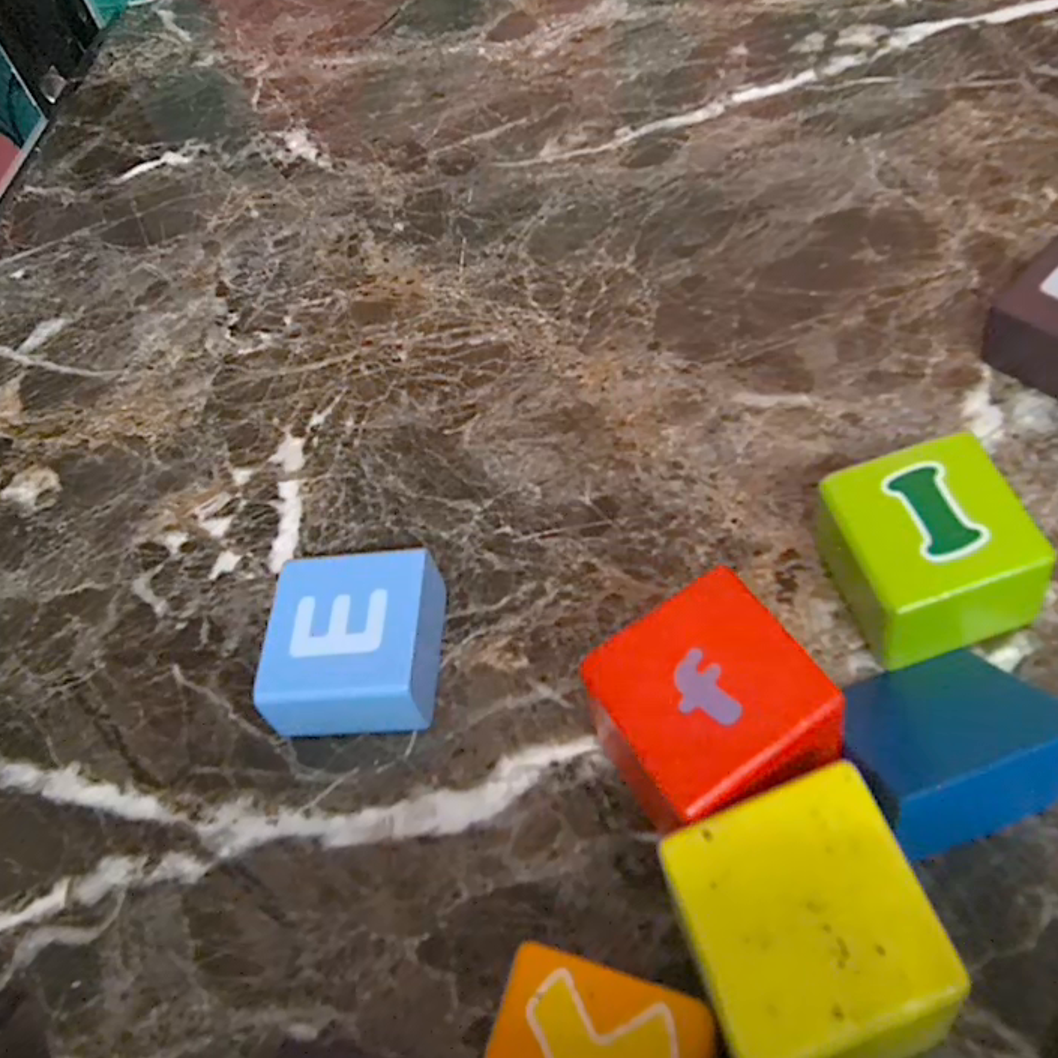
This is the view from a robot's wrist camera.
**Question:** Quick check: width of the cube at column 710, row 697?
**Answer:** 0.032 m

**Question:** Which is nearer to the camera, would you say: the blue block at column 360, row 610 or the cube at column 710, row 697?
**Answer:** the cube

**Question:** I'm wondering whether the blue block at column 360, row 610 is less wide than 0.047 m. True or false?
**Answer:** true

